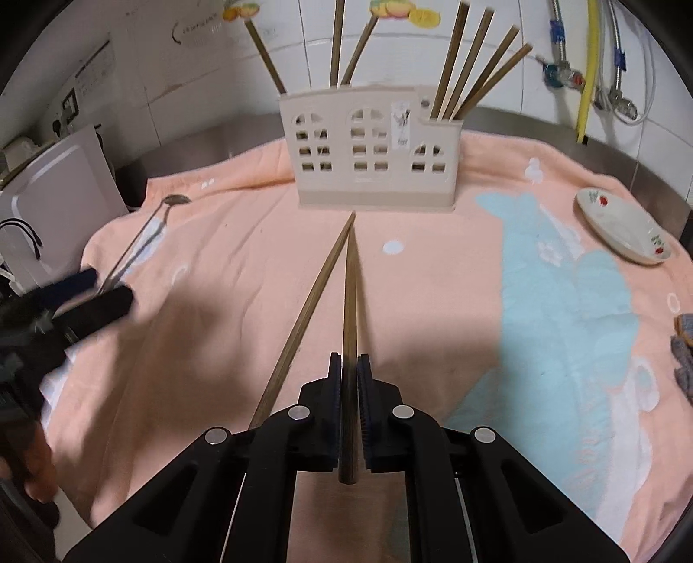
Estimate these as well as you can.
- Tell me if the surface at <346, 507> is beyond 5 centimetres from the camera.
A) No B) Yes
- B
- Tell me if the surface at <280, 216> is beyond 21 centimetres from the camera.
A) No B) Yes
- B
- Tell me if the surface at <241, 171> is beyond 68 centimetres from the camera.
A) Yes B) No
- B
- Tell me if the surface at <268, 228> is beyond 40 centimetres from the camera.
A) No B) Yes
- A
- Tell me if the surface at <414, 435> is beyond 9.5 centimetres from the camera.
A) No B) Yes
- A
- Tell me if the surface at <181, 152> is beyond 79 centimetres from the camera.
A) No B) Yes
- A
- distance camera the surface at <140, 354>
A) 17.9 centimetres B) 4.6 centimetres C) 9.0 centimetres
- A
